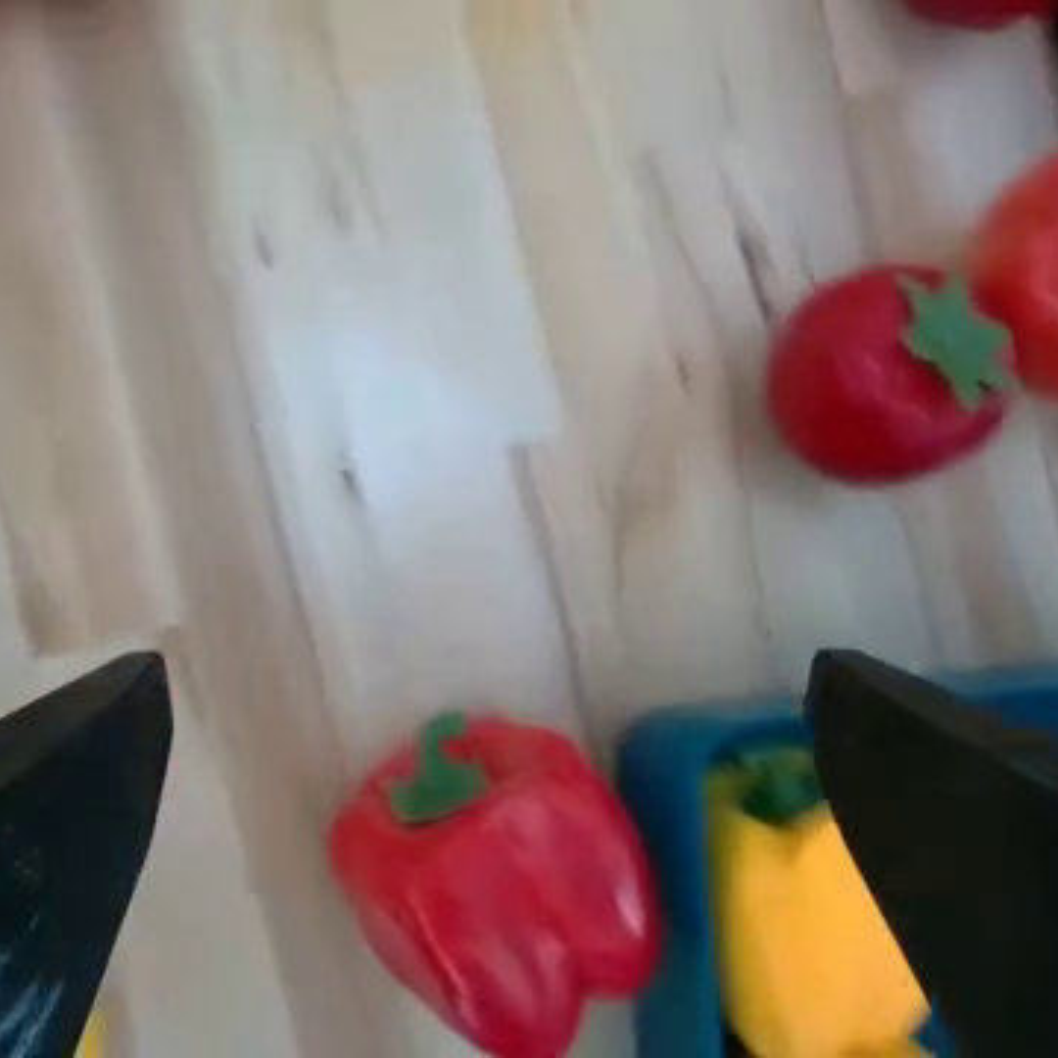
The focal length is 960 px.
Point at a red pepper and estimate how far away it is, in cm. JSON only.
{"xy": [492, 868], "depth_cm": 23.1}
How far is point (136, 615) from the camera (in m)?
0.280
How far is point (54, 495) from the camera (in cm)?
27.7
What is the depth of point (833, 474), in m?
0.294
